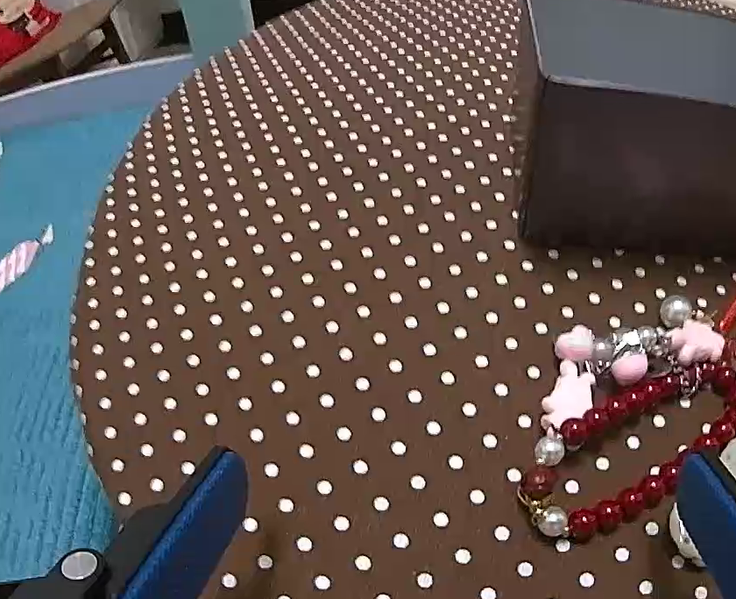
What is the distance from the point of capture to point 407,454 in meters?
0.146

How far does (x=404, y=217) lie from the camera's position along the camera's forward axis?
0.680 ft

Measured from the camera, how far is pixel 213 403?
0.163 metres

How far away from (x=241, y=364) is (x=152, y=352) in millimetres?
36

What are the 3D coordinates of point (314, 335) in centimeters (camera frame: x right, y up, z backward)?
(-1.7, -1.2, -17.5)

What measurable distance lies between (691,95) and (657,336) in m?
0.077

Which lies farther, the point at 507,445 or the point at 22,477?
the point at 22,477

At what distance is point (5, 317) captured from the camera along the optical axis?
58.6 centimetres

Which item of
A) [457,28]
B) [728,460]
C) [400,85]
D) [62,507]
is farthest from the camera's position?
[62,507]

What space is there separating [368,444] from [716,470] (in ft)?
0.306

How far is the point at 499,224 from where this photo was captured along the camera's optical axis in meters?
0.200

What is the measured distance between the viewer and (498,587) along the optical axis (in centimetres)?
11.9

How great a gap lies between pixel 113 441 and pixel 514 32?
325 mm

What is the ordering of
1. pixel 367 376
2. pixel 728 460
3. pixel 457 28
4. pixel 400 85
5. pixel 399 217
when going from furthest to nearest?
pixel 457 28
pixel 400 85
pixel 399 217
pixel 367 376
pixel 728 460

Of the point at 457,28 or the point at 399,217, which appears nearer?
the point at 399,217

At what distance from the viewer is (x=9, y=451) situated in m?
0.471

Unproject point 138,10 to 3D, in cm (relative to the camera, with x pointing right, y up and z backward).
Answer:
(-104.9, 122.2, -194.1)

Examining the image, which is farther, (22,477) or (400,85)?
(22,477)

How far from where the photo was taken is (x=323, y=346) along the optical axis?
0.565 feet

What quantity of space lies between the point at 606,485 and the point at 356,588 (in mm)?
74

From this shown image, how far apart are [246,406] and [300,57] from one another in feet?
0.767

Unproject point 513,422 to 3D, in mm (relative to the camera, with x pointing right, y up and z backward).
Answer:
(41, -36, -148)

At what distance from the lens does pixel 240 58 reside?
31.9cm
